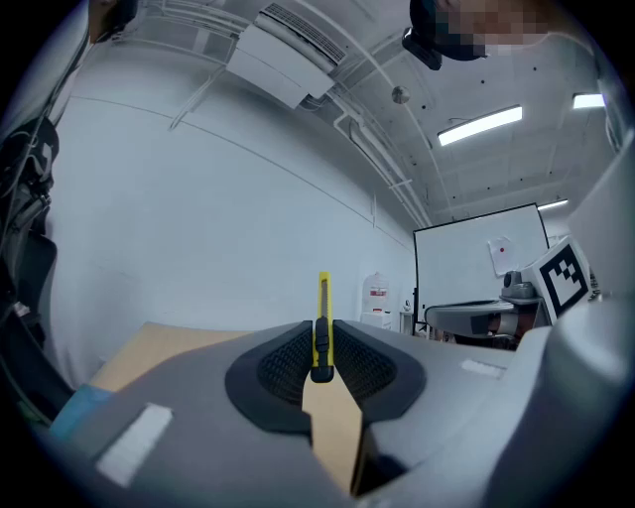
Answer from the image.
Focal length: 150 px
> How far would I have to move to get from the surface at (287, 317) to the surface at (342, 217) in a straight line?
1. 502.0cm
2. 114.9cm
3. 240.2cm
2.
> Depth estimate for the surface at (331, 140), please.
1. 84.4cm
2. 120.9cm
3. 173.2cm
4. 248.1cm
3.
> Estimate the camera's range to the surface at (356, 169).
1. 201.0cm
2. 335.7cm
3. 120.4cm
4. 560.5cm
1.
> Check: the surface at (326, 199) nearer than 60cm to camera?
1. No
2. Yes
1.
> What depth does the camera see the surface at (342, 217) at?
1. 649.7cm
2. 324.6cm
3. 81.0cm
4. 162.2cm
4.
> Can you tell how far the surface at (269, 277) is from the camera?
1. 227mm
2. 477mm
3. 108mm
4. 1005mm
4.
